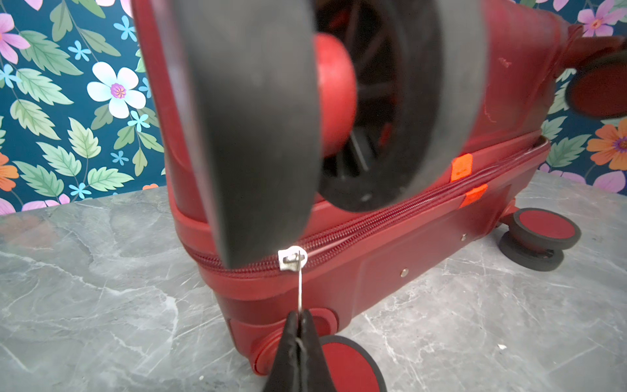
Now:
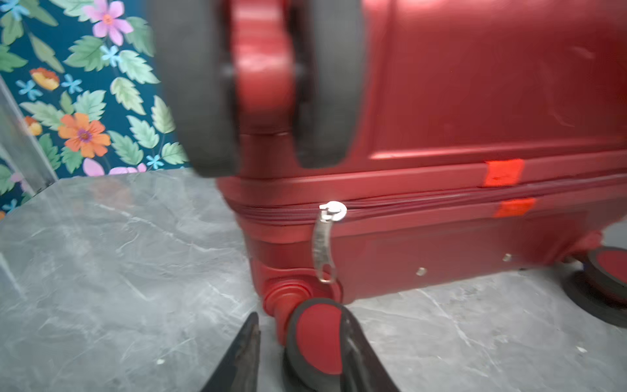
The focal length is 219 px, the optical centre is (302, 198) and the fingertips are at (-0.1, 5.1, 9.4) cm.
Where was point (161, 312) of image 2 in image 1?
[45, 385]
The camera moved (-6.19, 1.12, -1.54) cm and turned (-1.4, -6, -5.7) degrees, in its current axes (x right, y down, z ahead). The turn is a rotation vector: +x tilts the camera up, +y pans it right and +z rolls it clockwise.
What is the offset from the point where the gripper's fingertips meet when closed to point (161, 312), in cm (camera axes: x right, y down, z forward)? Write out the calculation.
Match in image 1: (45, 385)
Lens distortion: small
With the camera's turn undone = (45, 385) rotated by (1.4, 6, 5.7) degrees = (83, 335)
Shift in x = 83 − 161 = -78 px
Pixels from centre = 83 − 302 = -219 px
Depth = (focal length × move right − pixels from centre × move ahead) / shift = (219 × (-6.19) − (-219) × (-1.54)) / (-78) = (-1355.61 − 337.26) / (-78) = -1692.87 / (-78) = 21.7 cm
Right of the camera ≈ -14.0 cm
Down from the camera ≈ 10.7 cm
Offset = (right, down, depth) − fingertips = (-14.0, 10.7, 21.7) − (-0.1, 5.1, 9.4) = (-13.9, 5.6, 12.3) cm
Between the fingers? no
